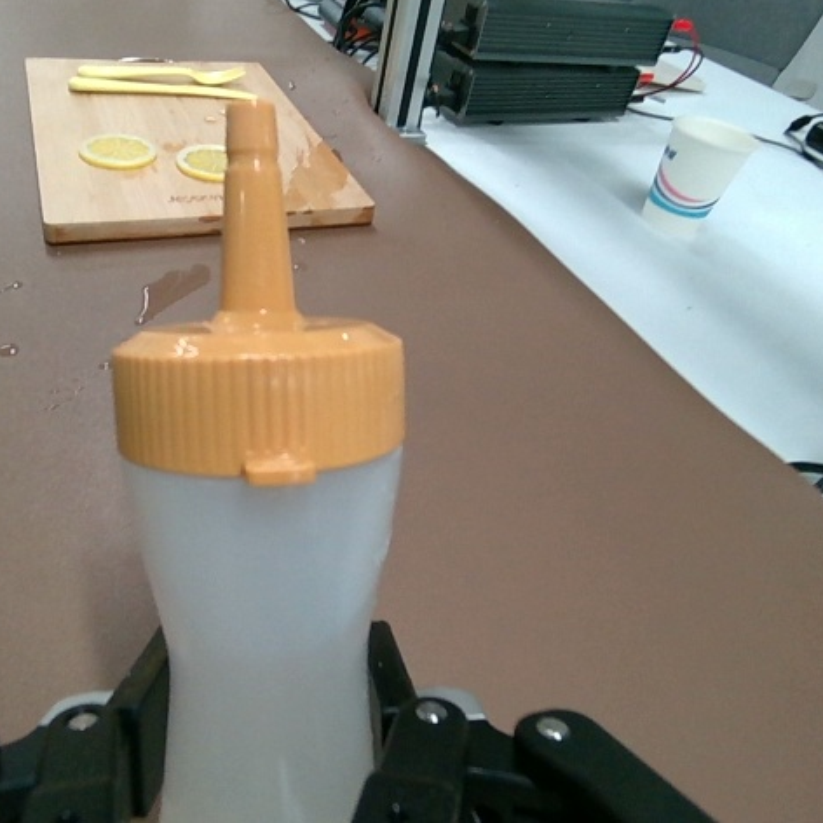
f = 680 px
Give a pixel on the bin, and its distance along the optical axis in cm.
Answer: no bin in view
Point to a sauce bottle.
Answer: (260, 564)
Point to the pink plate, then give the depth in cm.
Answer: no pink plate in this image
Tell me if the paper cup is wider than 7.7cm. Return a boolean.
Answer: false
